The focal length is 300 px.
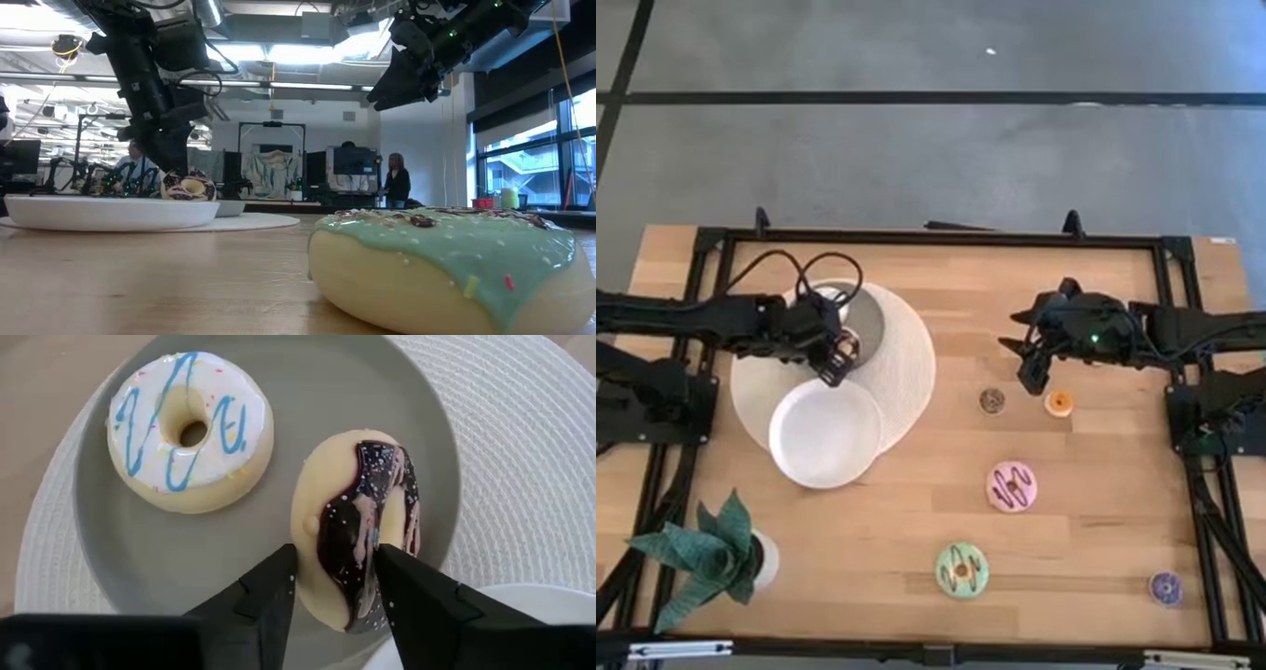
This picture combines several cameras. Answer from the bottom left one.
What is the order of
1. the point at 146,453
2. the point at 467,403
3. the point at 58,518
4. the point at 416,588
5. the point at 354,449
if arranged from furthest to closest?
the point at 467,403
the point at 58,518
the point at 146,453
the point at 354,449
the point at 416,588

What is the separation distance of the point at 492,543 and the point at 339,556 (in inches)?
4.64

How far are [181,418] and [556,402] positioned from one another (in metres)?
0.22

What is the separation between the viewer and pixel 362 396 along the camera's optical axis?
6.60 inches

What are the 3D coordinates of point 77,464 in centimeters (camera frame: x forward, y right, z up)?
(13.5, -10.1, 1.8)

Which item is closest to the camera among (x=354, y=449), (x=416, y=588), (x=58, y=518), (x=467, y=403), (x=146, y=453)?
(x=416, y=588)

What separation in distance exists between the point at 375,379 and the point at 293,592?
129 mm

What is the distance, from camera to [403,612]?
8.2 centimetres

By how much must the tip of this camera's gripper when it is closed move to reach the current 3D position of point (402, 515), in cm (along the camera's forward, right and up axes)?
(0.3, 2.8, 1.5)

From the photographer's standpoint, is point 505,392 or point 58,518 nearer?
point 58,518

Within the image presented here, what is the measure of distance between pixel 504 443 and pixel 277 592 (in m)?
0.17

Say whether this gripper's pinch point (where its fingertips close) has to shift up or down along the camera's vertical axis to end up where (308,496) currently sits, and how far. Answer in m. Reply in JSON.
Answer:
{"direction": "up", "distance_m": 0.022}

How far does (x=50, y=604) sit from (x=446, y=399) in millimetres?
242

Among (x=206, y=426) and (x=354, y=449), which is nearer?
(x=354, y=449)

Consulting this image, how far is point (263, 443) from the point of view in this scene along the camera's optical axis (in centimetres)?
14.0

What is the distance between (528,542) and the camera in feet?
0.55

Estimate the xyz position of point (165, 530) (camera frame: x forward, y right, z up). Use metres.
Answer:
(0.151, -0.068, -0.013)

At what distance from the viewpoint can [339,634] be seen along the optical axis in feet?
0.47

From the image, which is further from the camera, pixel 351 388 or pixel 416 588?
pixel 351 388

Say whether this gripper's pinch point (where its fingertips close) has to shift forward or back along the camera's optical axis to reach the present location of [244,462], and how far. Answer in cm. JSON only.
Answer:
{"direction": "forward", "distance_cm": 2.4}

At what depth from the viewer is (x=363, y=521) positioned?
0.10m

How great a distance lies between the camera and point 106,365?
0.17 metres

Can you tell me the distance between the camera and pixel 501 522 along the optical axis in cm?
16.9

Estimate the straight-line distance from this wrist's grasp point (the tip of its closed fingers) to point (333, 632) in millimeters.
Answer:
53

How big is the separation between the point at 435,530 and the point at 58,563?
0.627 feet

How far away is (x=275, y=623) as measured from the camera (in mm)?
70

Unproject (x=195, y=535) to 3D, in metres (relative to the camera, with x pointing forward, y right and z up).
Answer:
(0.153, -0.053, -0.015)
